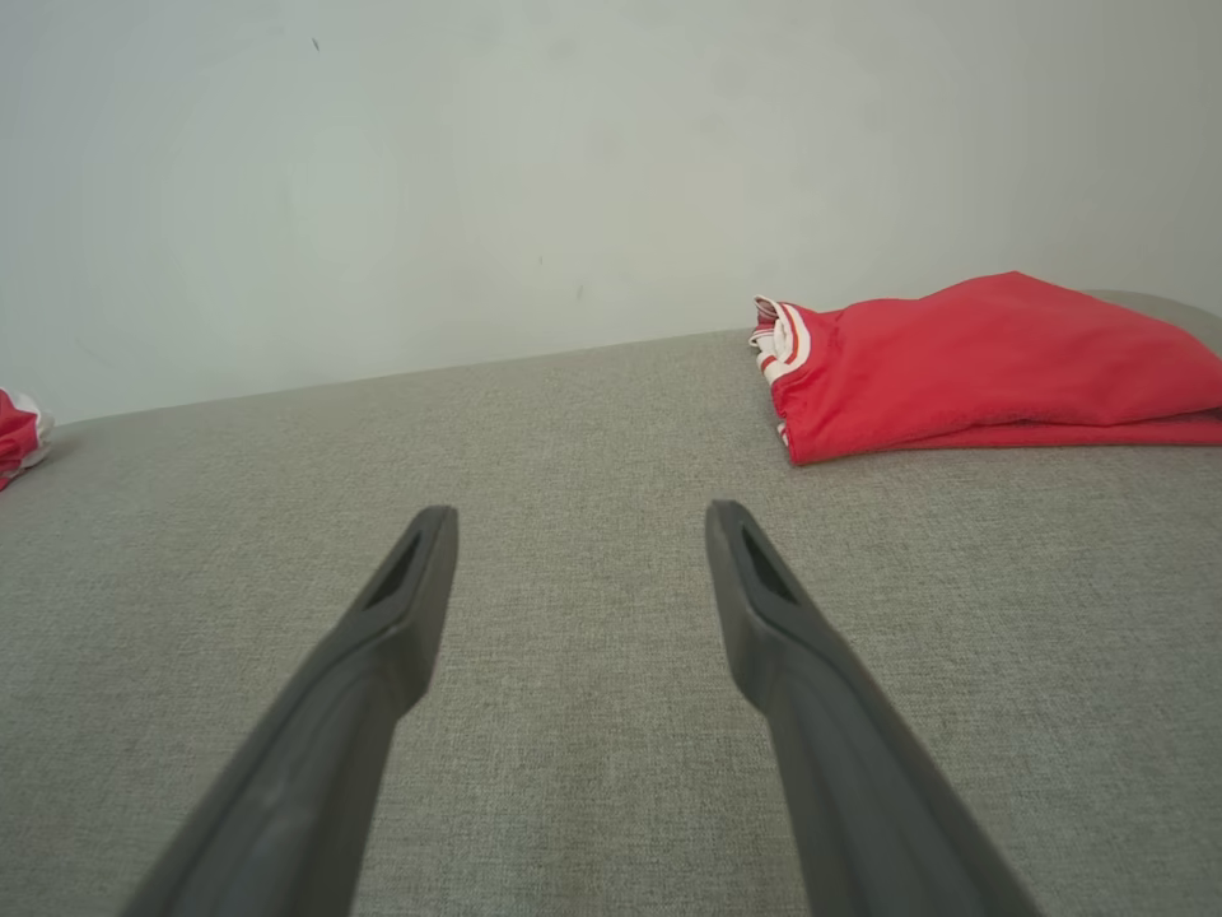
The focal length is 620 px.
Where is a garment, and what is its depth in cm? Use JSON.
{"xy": [1002, 361], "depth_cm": 28.7}
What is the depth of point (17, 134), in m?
0.558
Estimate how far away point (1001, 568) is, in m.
0.220
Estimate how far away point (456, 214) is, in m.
0.566
